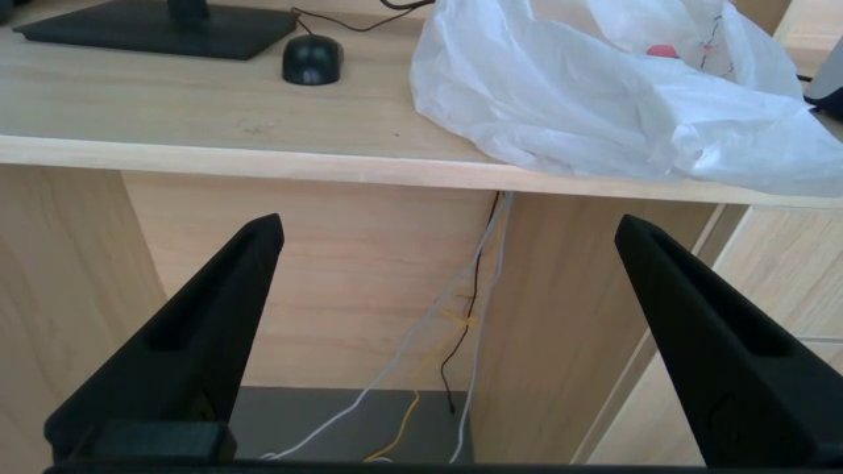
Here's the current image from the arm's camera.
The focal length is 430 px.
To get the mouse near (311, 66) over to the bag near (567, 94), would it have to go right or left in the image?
right
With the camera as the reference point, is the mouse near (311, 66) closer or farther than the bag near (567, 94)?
farther
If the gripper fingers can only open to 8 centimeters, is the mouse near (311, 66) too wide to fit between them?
no
